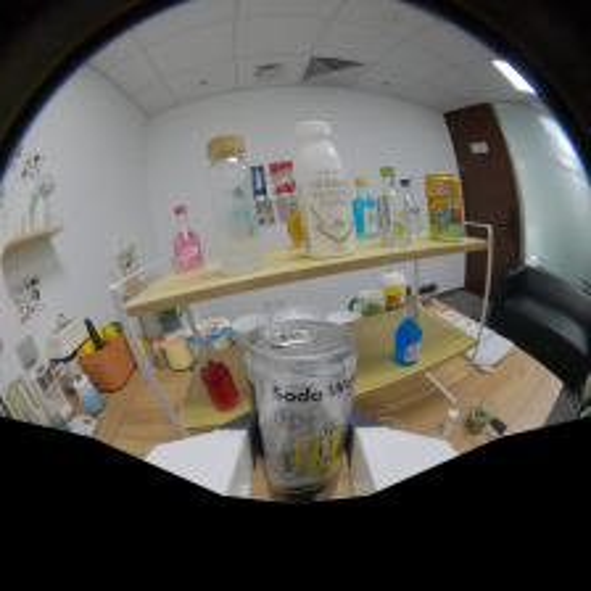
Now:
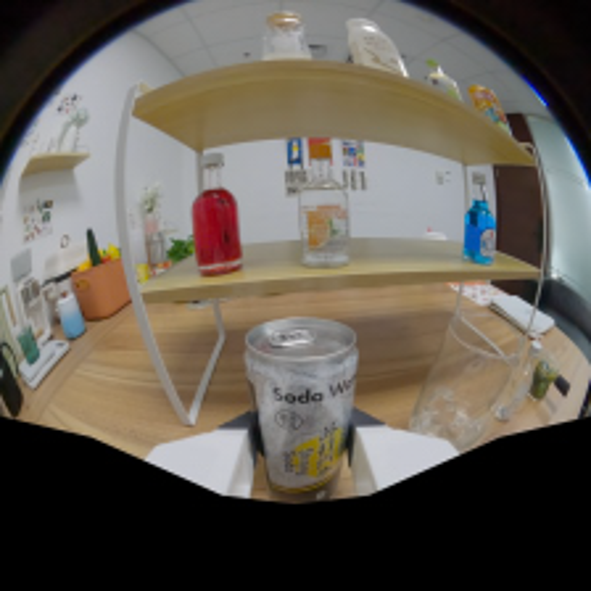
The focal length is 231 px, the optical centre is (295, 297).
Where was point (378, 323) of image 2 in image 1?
hidden
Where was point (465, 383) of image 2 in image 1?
hidden
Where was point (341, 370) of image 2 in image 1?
moved
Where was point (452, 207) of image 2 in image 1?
[418, 212]
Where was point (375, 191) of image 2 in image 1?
hidden
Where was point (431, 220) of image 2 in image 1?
hidden
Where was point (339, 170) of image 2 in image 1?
hidden
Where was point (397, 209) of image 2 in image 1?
hidden
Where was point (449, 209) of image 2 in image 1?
[415, 215]
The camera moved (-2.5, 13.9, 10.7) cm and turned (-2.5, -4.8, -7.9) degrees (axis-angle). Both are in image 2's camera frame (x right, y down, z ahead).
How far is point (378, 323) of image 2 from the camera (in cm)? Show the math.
Match in image 1: hidden, so can't triangulate
Estimated depth ≈ 41.3 cm
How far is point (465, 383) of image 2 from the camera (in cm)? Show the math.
Match in image 1: hidden, so can't triangulate
Estimated depth ≈ 9.8 cm
